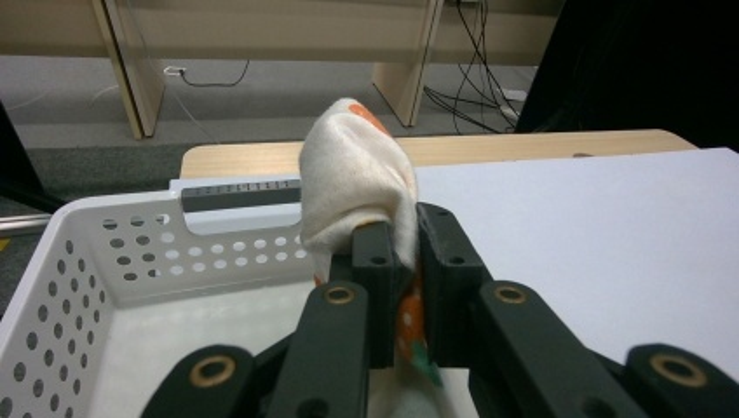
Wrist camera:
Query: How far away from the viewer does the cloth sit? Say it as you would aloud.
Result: Four inches
